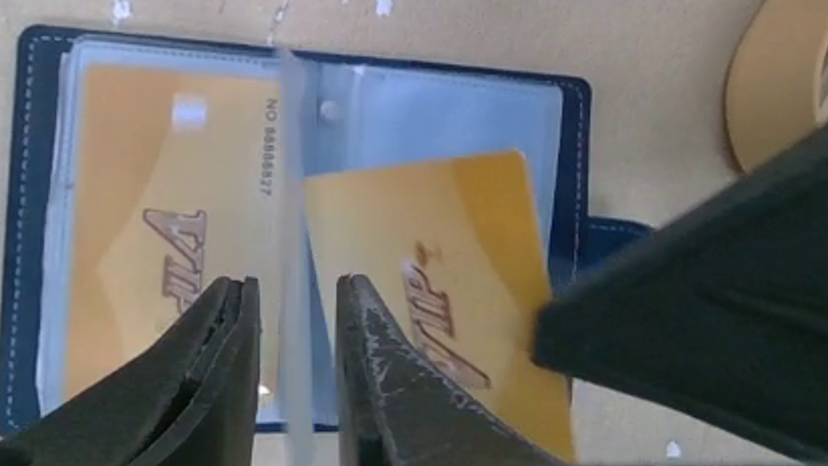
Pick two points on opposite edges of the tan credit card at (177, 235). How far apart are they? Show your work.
True size: about 5.3 cm
Edges: (73, 231), (277, 239)
Size in the image = sqrt((277 - 73)^2 + (239 - 231)^2) = 204 px
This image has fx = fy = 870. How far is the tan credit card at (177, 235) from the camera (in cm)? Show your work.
Depth = focal length * true size / size in the image = 870 * 5.3 / 204 = 22.6 cm
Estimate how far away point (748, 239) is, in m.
0.149
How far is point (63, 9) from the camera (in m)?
0.220
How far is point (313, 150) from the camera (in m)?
0.230
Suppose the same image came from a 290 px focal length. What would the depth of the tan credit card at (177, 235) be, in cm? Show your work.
Depth = focal length * true size / size in the image = 290 * 5.3 / 204 = 7.5 cm
